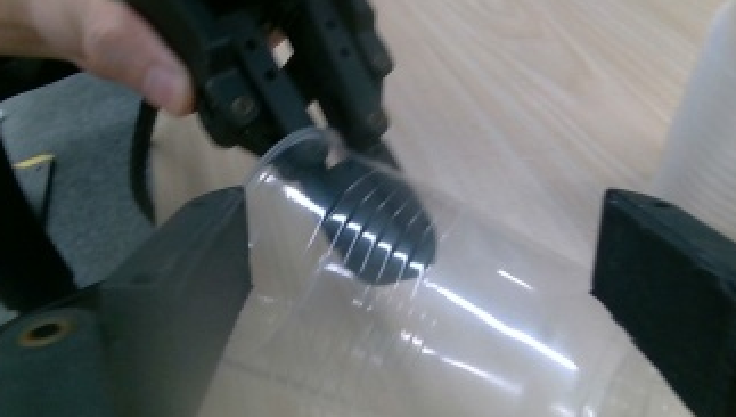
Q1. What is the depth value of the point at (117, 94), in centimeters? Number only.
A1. 145.8

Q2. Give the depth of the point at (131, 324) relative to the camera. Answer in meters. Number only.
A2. 0.065

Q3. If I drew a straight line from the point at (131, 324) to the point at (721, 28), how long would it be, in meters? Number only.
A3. 0.174

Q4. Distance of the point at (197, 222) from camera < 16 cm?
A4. Yes.

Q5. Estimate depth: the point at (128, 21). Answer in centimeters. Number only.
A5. 15.0

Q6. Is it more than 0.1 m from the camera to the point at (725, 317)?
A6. No.

